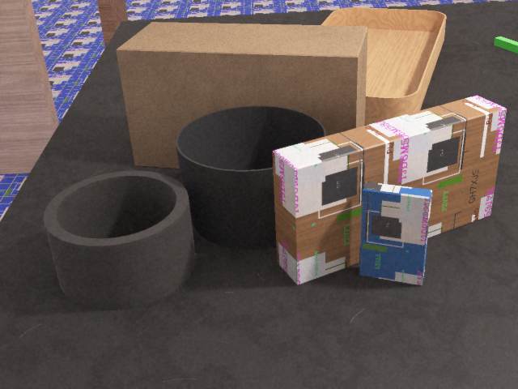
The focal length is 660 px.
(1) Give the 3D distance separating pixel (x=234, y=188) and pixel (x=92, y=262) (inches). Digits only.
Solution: 3.9
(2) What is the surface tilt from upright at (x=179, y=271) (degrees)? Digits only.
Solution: 0
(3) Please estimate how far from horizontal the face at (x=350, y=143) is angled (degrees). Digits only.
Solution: 0
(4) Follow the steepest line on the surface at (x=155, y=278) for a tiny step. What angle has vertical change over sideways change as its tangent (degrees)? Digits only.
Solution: 90
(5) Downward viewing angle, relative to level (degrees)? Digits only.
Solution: 30
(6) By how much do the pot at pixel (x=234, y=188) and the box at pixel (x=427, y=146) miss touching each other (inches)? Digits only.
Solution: 0.4
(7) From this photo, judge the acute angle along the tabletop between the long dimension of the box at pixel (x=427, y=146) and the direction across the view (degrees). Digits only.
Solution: 27
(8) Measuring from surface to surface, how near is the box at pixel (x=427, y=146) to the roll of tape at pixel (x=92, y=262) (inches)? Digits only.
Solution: 2.2
